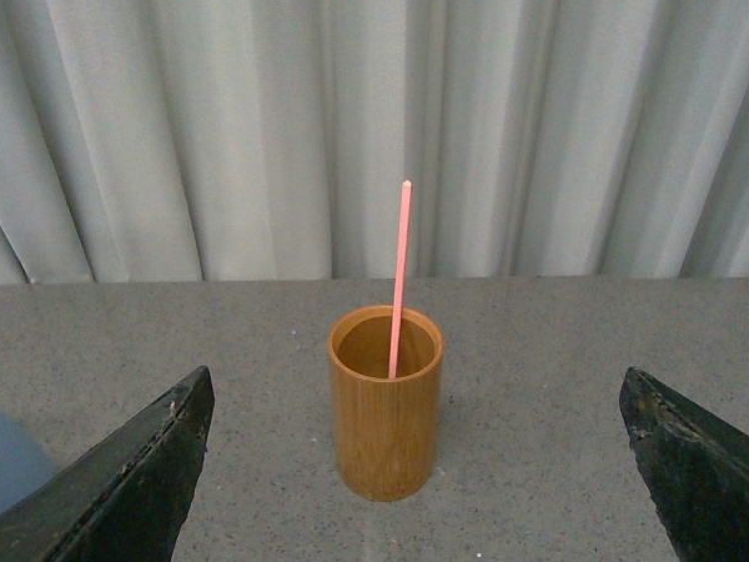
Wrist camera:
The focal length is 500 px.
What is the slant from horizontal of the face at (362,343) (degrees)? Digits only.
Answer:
85
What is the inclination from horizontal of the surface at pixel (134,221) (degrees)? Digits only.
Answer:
84
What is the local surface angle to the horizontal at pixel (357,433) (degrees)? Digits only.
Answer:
88
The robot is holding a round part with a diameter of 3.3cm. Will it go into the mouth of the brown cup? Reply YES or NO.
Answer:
YES
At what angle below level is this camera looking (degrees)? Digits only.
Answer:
33
